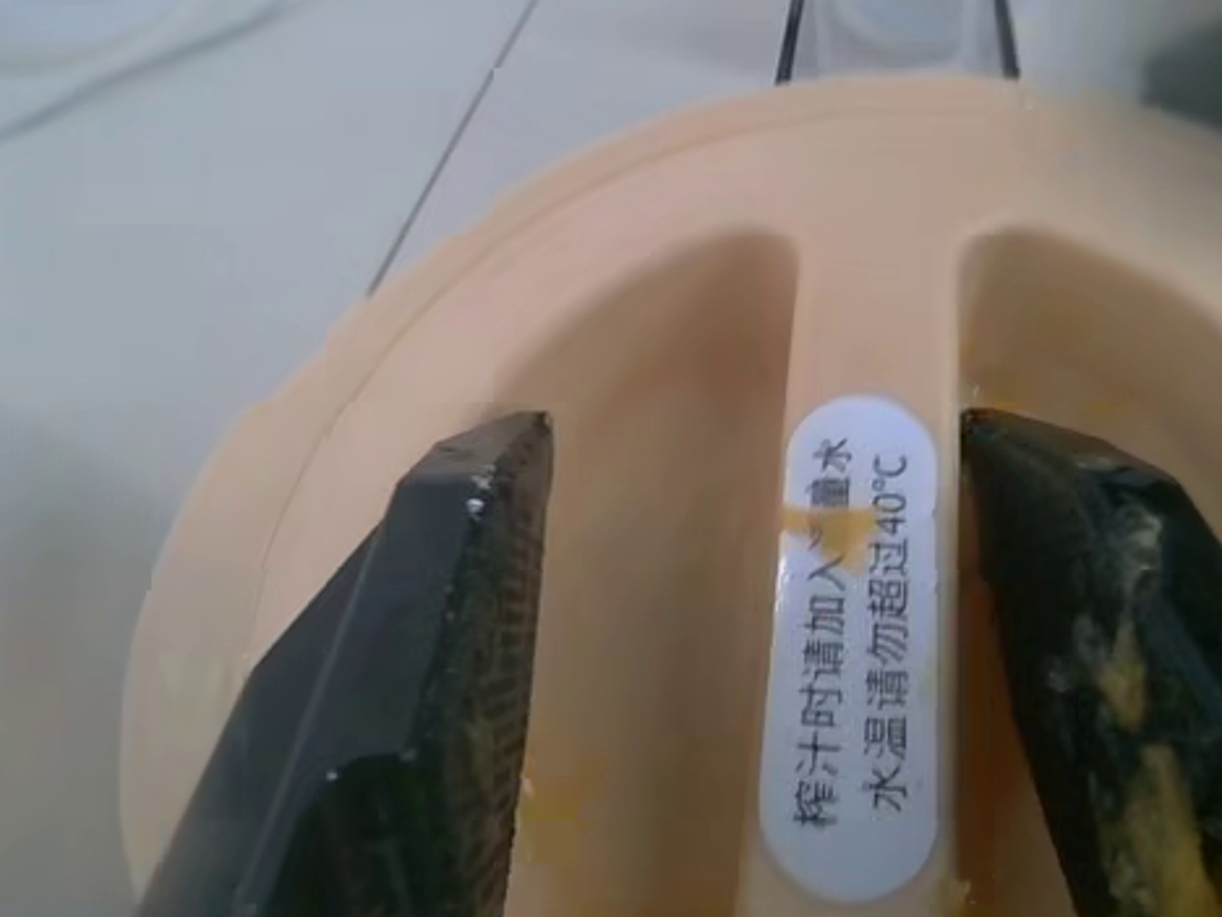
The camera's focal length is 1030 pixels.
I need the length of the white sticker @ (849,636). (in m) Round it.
Around 0.04m

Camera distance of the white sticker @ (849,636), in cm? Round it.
Around 8cm

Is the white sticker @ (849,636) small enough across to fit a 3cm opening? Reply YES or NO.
YES

